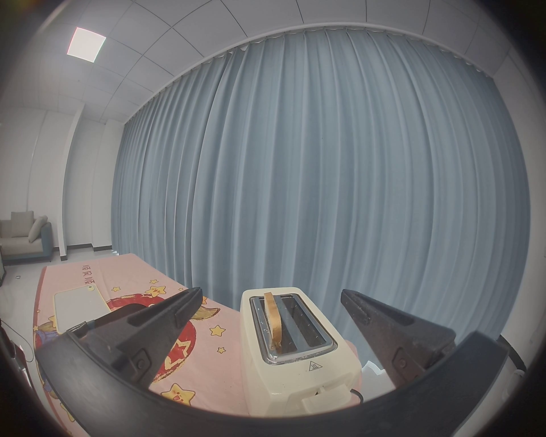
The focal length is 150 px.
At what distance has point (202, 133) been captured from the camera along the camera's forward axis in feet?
3.533

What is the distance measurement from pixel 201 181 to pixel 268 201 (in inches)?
23.28

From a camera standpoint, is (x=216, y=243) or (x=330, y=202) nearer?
(x=330, y=202)

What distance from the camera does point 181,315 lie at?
0.065 meters

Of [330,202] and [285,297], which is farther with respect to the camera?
[330,202]

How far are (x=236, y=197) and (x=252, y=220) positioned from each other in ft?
0.680

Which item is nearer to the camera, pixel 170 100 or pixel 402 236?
pixel 402 236

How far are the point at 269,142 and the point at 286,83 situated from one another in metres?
0.531

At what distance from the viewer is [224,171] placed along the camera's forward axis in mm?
1017

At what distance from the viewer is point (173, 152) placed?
1220 millimetres

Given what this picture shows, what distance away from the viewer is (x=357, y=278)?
736mm

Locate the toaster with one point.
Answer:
(284, 370)

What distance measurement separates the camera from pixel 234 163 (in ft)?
3.364

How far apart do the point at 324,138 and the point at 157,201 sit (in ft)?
5.454

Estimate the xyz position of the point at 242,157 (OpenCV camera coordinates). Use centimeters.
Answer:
(-20.1, -40.6, 93.6)

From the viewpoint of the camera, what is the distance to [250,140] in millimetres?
924

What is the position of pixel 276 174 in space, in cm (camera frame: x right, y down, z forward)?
(2.5, -26.3, 87.3)

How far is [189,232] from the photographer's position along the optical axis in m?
1.121
